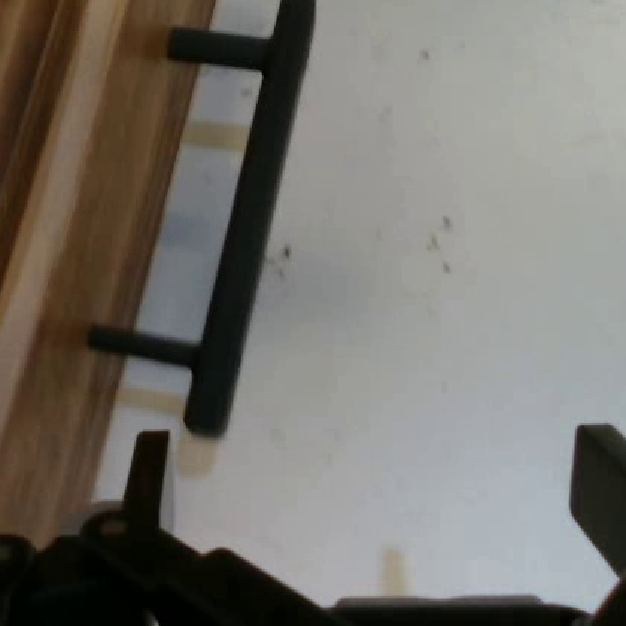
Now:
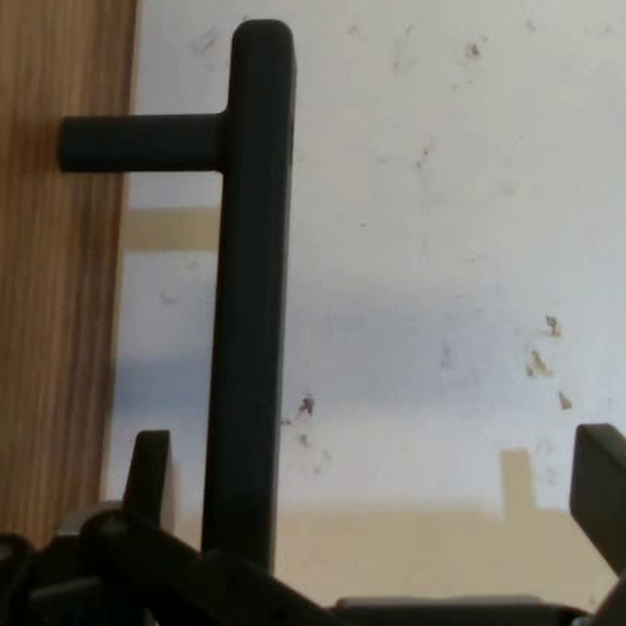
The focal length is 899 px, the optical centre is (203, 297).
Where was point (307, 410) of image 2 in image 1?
[283, 254]
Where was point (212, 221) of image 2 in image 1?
[242, 133]
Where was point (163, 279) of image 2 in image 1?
[203, 164]
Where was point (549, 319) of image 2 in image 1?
[443, 218]
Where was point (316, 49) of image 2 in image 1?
[328, 40]
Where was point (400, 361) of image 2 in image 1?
[347, 232]
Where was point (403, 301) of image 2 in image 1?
[355, 197]
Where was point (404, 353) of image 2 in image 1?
[350, 228]
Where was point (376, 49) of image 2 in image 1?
[366, 46]
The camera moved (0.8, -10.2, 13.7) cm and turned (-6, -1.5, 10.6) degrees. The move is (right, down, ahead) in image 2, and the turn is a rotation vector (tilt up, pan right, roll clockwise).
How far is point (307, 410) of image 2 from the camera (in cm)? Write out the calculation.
In image 1: (283, 254)
Lens distortion: small
With the camera's turn undone = (283, 254) rotated by (6, 1.5, -10.6) degrees = (290, 143)
Shift in y = 143 - 410 = -267 px
Pixels from centre = 143 - 297 = -154 px
Depth = (focal length * move down - pixels from centre * move ahead) / shift = (899 * (-10.2) - (-154) * 13.7) / (-267) = (-9169.8 - (-2109.8)) / (-267) = -7060 / (-267) = 26.4 cm
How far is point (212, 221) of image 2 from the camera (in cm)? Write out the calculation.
In image 1: (242, 133)
Lens distortion: small
With the camera's turn undone = (242, 133) rotated by (6, 1.5, -10.6) degrees = (226, 27)
Shift in y = 27 - 221 = -194 px
Pixels from centre = 27 - 297 = -270 px
Depth = (focal length * move down - pixels from centre * move ahead) / shift = (899 * (-10.2) - (-270) * 13.7) / (-194) = (-9169.8 - (-3699)) / (-194) = -5470.8 / (-194) = 28.2 cm
